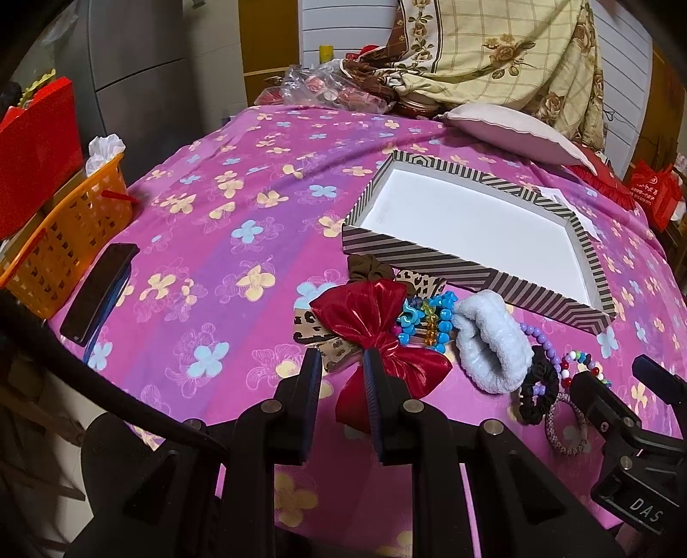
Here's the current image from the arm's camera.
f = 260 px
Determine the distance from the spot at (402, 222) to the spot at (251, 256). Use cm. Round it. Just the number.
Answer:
18
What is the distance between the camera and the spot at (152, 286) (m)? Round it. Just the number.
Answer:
0.25
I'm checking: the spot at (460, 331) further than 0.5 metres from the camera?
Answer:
no
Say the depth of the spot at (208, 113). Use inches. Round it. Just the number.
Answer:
49
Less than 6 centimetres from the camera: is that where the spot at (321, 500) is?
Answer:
no
